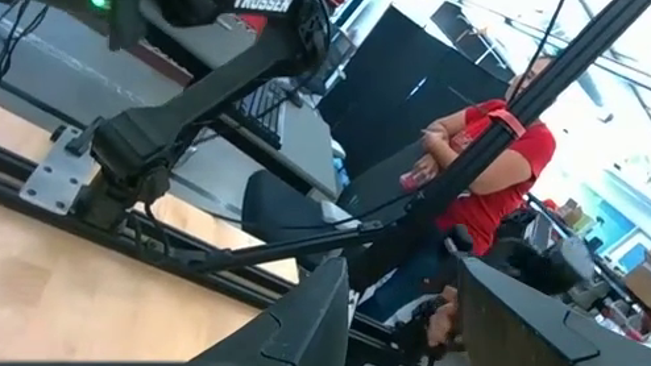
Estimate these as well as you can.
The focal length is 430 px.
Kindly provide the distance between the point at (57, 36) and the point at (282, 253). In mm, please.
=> 2298
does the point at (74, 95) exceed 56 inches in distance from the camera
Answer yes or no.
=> Yes.
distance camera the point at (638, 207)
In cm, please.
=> 361.8
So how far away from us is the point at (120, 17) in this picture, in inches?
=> 12.9
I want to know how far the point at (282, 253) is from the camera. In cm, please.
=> 61.8
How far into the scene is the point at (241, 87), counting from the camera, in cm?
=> 56.0
